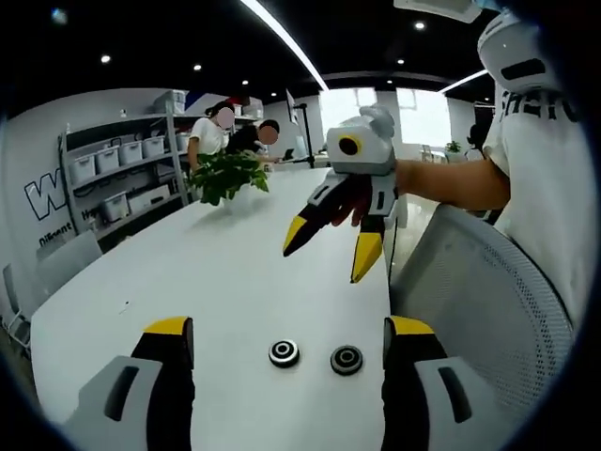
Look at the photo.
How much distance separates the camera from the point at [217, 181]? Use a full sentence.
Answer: The point at [217, 181] lies at roughly 0.790 metres from the camera.
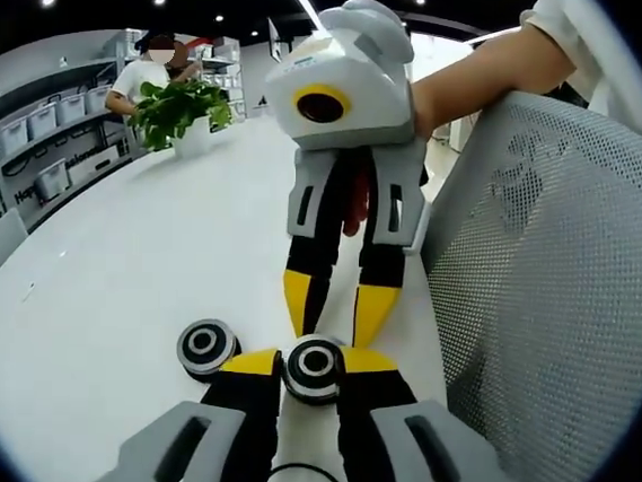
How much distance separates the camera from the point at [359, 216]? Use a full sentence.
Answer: The point at [359, 216] lies at roughly 0.180 metres from the camera.
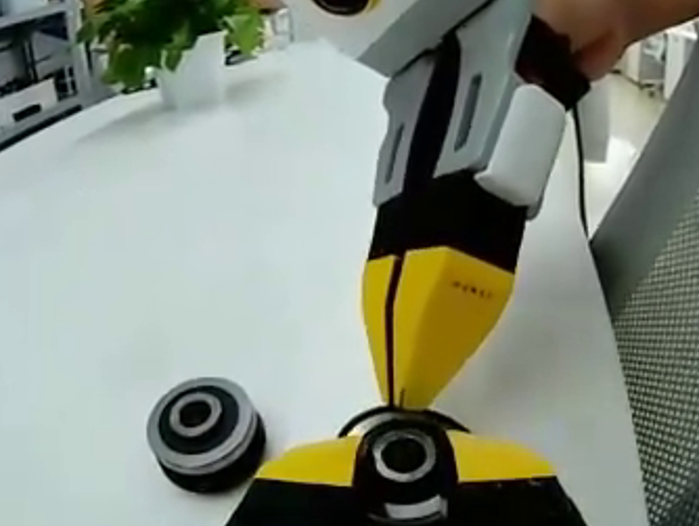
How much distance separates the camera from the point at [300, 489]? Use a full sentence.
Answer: The point at [300, 489] lies at roughly 0.084 metres from the camera.
